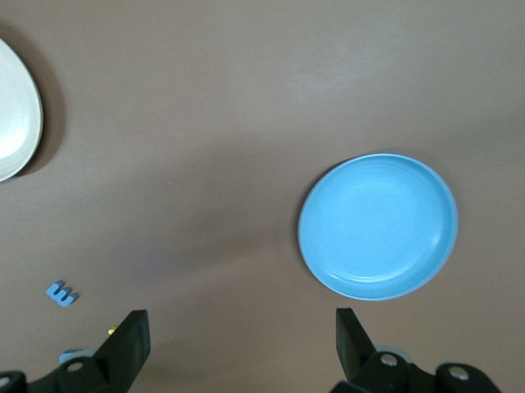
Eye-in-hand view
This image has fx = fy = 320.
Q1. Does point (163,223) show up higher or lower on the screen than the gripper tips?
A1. higher

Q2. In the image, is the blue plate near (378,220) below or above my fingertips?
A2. above

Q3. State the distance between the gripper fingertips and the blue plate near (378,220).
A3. 301 mm

